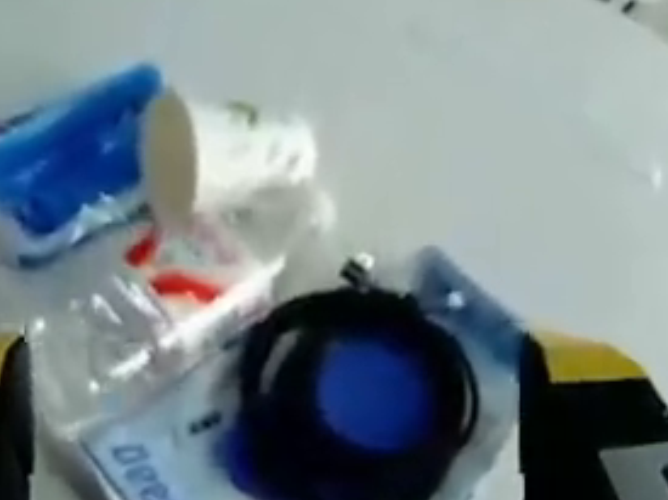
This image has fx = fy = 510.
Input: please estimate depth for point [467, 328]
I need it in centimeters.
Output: 26.1 cm
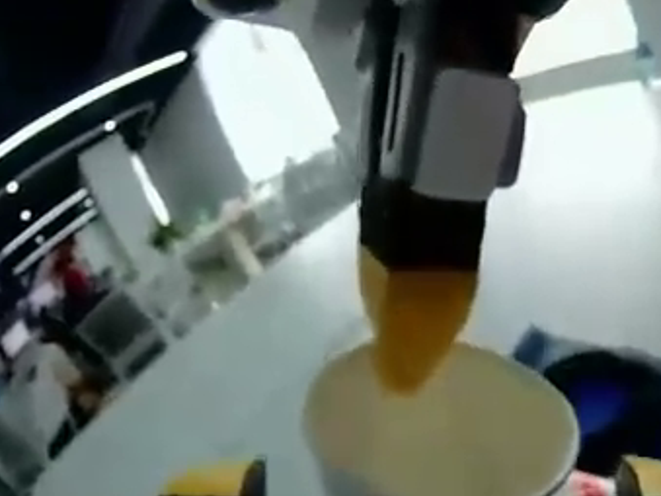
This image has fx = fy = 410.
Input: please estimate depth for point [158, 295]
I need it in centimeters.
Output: 267.8 cm
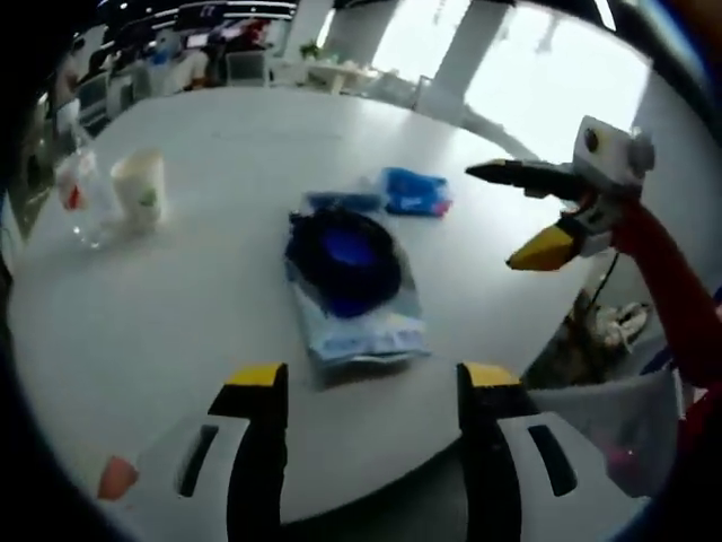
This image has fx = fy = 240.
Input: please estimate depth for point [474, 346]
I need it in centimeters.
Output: 23.4 cm
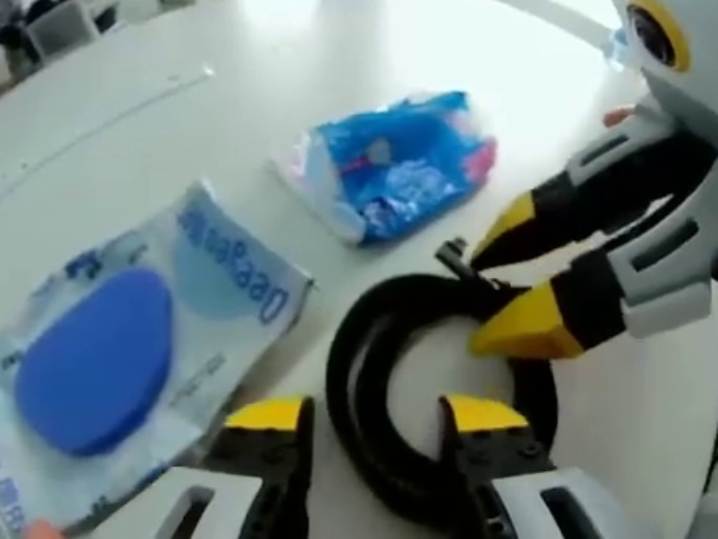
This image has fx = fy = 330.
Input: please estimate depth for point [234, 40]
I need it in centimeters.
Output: 37.4 cm
